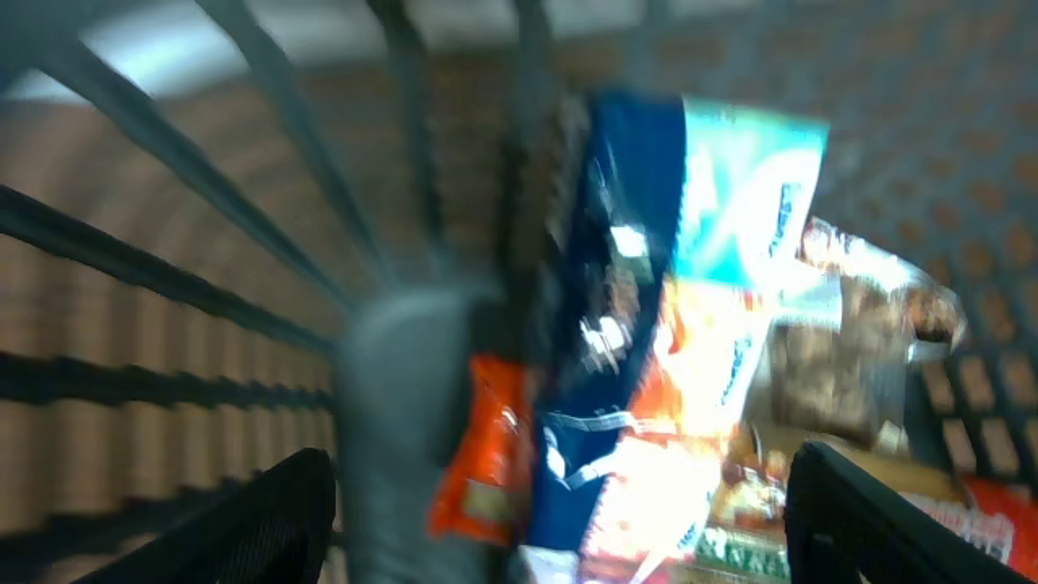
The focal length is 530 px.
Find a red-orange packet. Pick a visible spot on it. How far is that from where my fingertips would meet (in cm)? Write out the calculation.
Where the fingertips would meet: pixel (517, 478), depth: about 9.5 cm
Red-orange packet: pixel (484, 487), depth: about 24.7 cm
Forward = object depth - fingertip depth = 24.7 - 9.5 = 15.2 cm
Right of the fingertips: about -1.7 cm
Down from the fingertips: about 5.8 cm
Distance = sqrt(forward^2 + right^2 + down^2) = sqrt(15.2^2 + (-1.7)^2 + 5.8^2) = 16.4 cm
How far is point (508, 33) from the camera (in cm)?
14.7
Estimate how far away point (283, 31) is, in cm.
13.3
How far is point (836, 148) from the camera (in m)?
0.25
